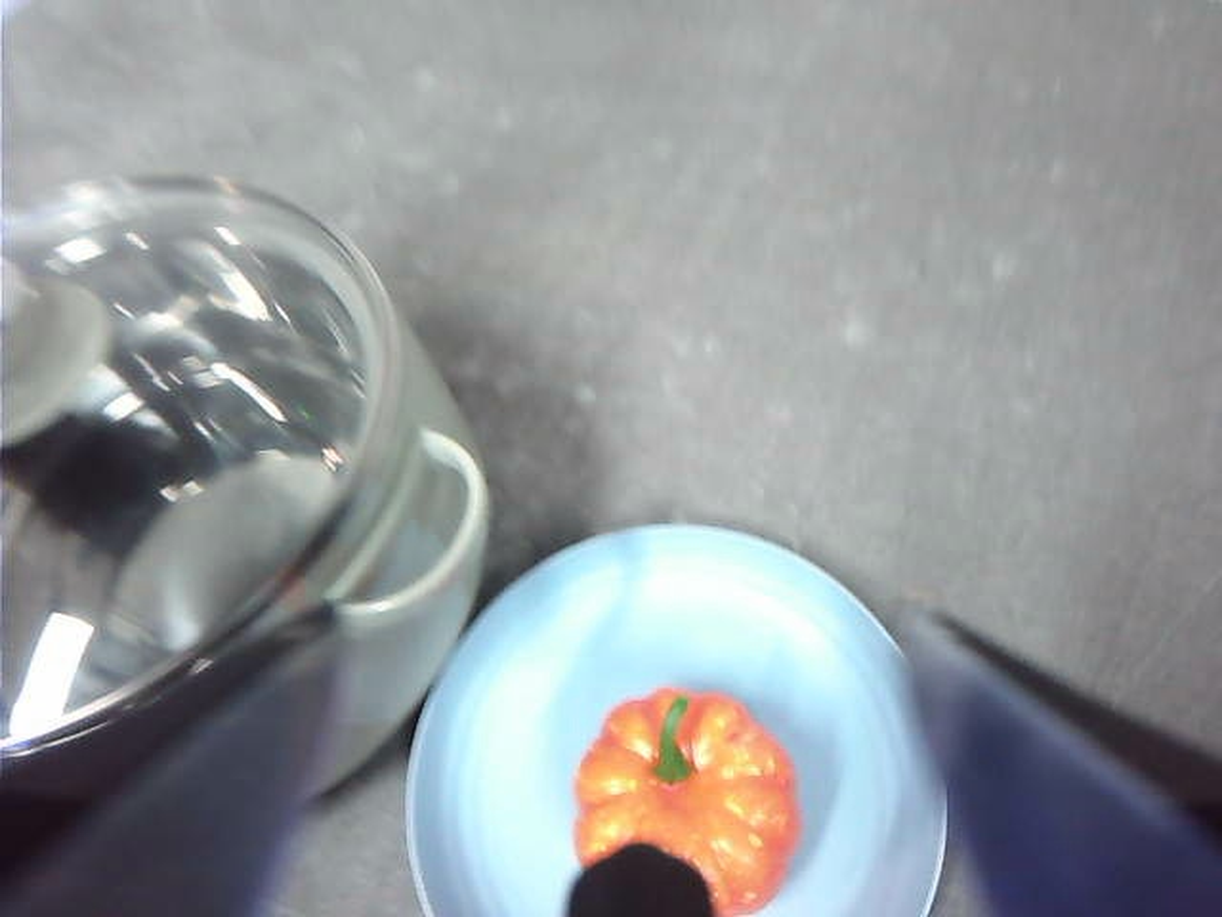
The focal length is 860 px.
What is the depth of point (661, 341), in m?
0.46
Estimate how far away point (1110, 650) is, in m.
0.35
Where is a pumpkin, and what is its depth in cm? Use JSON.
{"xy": [686, 791], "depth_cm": 28.6}
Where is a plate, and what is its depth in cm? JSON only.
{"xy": [556, 669], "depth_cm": 36.9}
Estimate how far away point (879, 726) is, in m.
0.34
